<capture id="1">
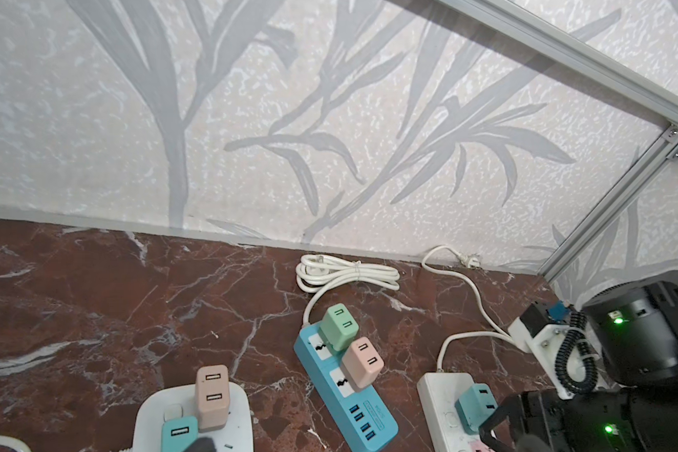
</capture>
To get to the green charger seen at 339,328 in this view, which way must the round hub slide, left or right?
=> right
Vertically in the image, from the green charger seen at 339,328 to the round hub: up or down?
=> down
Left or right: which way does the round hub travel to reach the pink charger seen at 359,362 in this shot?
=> right
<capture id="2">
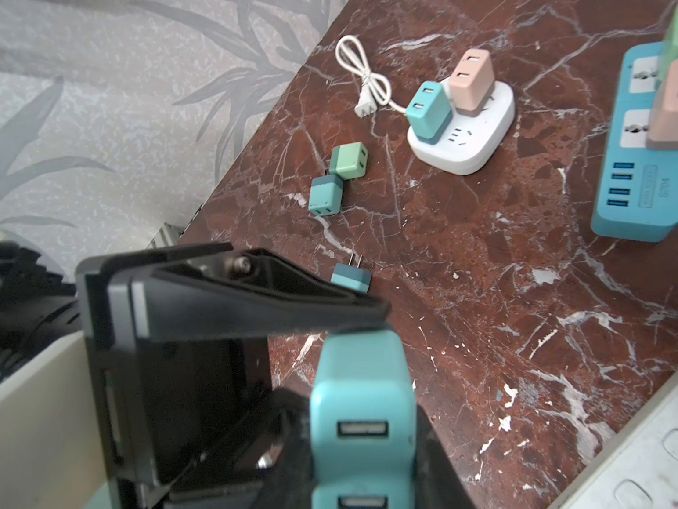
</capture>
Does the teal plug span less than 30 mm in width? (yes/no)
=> no
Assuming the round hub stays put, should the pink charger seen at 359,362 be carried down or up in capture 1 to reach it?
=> down
